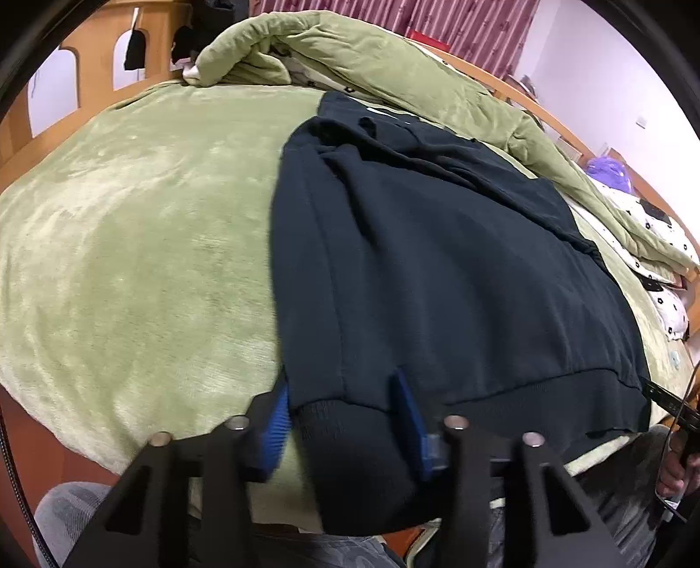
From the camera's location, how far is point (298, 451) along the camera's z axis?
0.10m

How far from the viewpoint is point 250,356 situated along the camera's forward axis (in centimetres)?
11.7

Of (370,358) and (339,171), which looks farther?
(339,171)

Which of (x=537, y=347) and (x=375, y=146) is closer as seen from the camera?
(x=537, y=347)

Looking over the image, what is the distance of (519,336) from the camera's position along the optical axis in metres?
0.14

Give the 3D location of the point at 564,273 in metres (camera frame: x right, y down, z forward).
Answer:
(0.258, -0.036, 0.239)

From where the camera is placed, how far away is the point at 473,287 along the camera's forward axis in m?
0.16

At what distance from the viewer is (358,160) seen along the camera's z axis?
0.23 m

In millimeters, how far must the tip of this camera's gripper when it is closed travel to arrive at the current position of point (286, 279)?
57

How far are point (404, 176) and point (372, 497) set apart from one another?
0.26 m

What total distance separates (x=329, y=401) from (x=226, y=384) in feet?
0.15

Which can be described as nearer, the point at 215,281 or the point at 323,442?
the point at 323,442

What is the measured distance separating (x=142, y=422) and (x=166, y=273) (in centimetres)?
8.1

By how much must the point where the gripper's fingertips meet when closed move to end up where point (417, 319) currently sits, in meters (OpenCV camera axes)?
(0.037, -0.027, 0.003)

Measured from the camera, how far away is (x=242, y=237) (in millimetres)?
152

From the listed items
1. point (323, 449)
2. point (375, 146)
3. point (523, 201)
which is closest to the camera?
point (323, 449)

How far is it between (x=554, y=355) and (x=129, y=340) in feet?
0.80

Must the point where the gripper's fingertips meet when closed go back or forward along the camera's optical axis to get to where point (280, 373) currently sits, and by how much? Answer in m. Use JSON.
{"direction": "back", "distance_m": 0.018}

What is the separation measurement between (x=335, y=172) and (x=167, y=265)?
150 mm

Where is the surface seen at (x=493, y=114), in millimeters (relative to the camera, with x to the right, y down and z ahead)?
(431, -555, 549)

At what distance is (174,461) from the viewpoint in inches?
2.27

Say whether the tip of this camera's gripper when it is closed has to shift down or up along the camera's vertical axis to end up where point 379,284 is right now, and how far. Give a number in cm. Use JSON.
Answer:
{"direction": "up", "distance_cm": 4.5}

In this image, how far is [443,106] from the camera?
539 millimetres

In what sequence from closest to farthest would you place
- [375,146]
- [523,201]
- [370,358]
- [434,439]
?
1. [434,439]
2. [370,358]
3. [375,146]
4. [523,201]

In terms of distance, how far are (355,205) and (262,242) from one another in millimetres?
70

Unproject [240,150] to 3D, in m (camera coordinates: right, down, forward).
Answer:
(-0.108, -0.159, 0.229)

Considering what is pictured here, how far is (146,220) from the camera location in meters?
0.14
